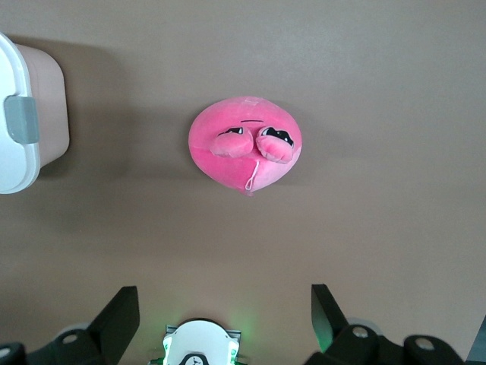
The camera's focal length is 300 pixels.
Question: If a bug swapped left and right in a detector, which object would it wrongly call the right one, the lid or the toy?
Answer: the lid

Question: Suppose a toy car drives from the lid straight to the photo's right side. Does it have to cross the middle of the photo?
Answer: yes

